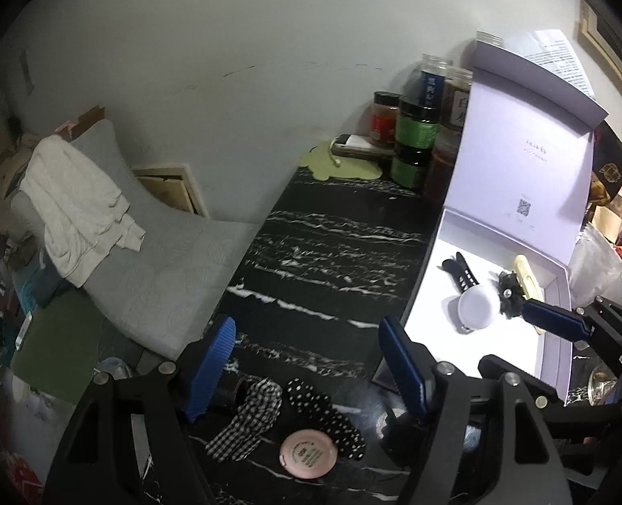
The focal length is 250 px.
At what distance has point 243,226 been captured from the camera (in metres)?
0.79

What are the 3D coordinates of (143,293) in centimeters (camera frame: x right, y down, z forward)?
(-49.1, 12.1, 60.5)

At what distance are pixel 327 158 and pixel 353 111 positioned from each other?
0.411 feet

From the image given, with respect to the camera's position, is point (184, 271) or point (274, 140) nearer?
point (274, 140)

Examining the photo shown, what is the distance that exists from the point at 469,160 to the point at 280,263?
0.29 meters

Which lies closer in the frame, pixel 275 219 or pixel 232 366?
pixel 232 366

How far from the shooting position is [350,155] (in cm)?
47.9

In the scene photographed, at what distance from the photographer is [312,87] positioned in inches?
17.62

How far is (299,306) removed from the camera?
28.1 centimetres

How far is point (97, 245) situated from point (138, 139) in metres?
0.42

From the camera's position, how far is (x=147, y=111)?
1.889ft

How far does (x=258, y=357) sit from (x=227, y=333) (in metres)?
0.16

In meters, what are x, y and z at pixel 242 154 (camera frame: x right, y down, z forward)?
(-0.189, -0.271, 0.635)

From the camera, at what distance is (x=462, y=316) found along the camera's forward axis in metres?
0.24

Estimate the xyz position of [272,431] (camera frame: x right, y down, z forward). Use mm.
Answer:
(-36, 172, 191)

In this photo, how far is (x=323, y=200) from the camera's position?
402 millimetres

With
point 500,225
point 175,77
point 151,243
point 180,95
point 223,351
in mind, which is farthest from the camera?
point 151,243

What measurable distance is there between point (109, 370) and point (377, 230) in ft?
3.34

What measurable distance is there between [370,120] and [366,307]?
0.40 metres

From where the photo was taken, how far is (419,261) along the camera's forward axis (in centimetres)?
31.2

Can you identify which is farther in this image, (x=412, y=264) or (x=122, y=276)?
(x=122, y=276)

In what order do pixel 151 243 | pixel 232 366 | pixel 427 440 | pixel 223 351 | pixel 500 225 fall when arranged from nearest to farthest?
pixel 427 440 < pixel 223 351 < pixel 232 366 < pixel 500 225 < pixel 151 243

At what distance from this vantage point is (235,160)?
2.162ft
